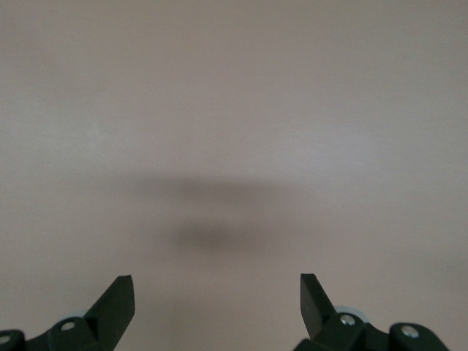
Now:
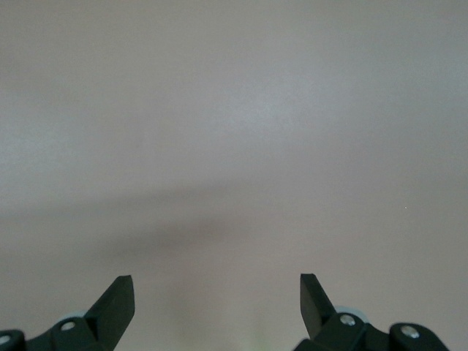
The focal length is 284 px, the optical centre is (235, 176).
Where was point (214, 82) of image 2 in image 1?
[308, 148]
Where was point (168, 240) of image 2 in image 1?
out of view
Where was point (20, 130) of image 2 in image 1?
[33, 153]
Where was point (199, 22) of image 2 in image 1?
[306, 54]
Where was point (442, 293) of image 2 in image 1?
out of view
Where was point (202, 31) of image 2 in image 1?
[307, 68]
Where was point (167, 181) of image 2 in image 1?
[201, 274]
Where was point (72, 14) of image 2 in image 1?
[134, 18]
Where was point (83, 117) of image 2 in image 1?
[112, 155]
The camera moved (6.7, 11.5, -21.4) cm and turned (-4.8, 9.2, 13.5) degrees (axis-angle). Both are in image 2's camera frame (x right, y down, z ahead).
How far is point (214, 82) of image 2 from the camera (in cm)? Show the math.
Same point in image 1: (308, 148)
Lens distortion: small
With the camera's turn undone = (308, 148) rotated by (4.8, -9.2, -13.5) degrees = (251, 114)
Shift in x = 251 - 214 = 37 px
Pixels from centre = 251 - 235 = 16 px
Depth = (focal length * move right - pixels from centre * move ahead) / shift = (284 * 6.7 - 16 * (-21.4)) / 37 = (1902.8 - (-342.4)) / 37 = 2245.2 / 37 = 60.7 cm
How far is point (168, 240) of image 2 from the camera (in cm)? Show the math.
Same point in image 1: out of view, so can't triangulate
Depth ≈ 65.0 cm
